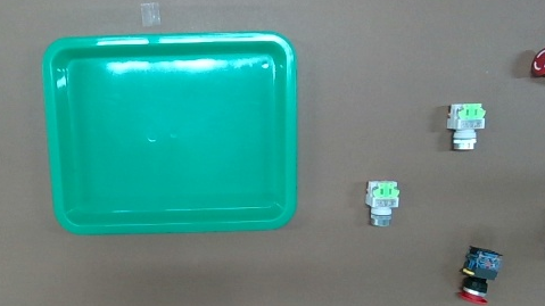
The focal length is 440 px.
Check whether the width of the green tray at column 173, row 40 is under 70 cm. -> Yep.
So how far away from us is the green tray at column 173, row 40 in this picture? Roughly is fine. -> Around 57 cm.
